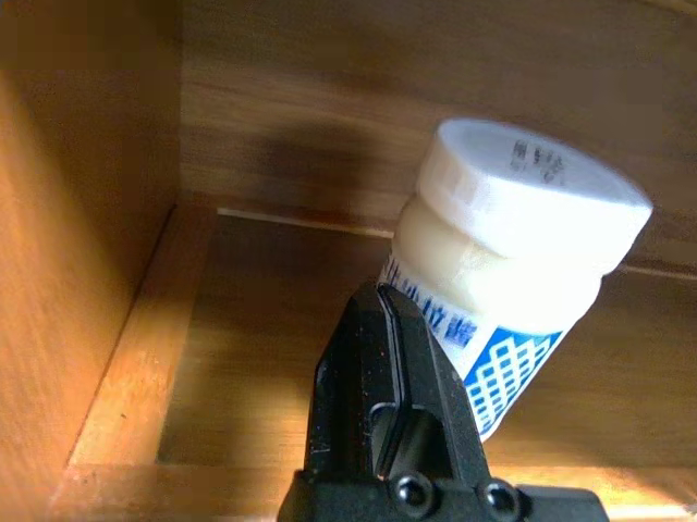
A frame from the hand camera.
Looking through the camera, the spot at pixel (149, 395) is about 6.0 inches away.
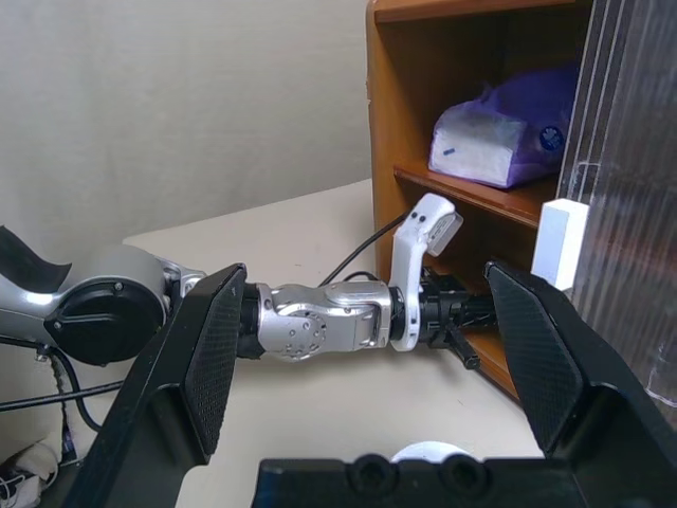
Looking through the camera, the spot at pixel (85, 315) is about 10.4 inches away.
